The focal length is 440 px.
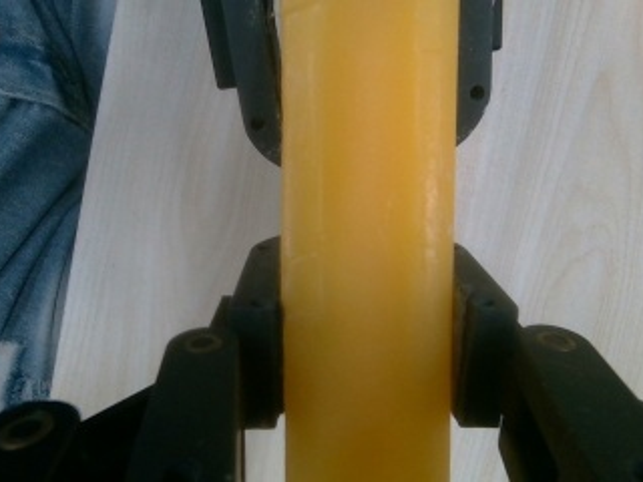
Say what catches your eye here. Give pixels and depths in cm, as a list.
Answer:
- block (366, 201): 6.5 cm

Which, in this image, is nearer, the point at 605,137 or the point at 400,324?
the point at 400,324

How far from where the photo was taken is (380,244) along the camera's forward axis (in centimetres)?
6.5

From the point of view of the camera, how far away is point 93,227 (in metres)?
0.215

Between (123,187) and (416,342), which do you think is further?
(123,187)

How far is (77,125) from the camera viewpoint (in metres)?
0.257

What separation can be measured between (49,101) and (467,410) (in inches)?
10.38

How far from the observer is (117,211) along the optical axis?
8.44 inches

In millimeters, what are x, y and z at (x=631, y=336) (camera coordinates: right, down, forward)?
(163, 50, 231)

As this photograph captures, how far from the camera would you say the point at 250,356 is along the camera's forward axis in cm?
7.1

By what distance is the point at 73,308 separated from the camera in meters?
0.218

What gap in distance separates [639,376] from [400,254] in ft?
0.790

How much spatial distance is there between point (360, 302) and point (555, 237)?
0.640ft

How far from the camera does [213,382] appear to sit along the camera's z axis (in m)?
0.059

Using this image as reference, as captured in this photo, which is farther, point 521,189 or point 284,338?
point 521,189

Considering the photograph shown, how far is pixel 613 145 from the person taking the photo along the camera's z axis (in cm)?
22.0

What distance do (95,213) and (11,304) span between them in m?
0.090

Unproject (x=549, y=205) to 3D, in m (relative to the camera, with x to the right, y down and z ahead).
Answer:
(0.115, -0.018, 0.222)
